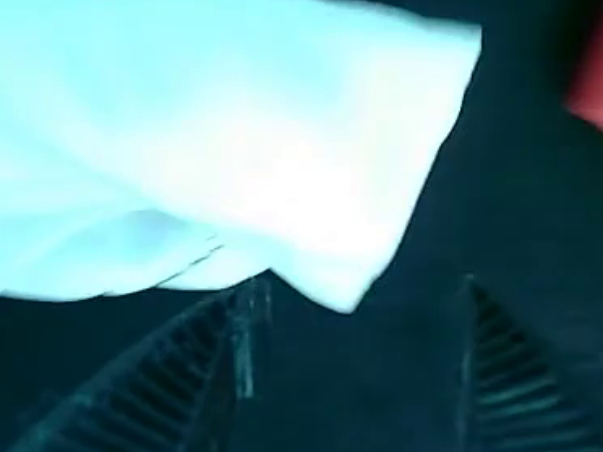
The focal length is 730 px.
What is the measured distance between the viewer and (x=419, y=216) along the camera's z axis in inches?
8.94

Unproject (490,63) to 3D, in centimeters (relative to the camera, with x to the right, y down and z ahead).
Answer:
(5.7, -4.9, 21.7)

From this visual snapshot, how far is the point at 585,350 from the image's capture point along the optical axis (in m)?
0.236

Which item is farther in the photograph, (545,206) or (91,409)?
(545,206)

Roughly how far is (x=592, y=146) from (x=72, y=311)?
169 mm

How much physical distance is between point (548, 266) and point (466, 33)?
7.7cm

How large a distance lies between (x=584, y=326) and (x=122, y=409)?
17.6 cm

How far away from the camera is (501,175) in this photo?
0.736 ft

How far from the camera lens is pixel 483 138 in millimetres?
222

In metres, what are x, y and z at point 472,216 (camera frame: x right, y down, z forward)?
(0.053, -0.003, 0.227)

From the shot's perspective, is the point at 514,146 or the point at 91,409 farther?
the point at 514,146

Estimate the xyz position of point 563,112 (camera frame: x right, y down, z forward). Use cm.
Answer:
(8.0, -3.5, 22.0)

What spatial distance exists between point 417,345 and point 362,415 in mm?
29

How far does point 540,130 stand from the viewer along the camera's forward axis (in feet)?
0.725

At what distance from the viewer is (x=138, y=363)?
11.0cm

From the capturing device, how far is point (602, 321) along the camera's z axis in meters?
0.234

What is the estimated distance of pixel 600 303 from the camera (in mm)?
233

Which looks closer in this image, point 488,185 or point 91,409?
point 91,409

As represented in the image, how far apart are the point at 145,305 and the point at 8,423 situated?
0.213 feet

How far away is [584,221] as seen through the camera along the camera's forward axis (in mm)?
227

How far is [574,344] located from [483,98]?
85 mm
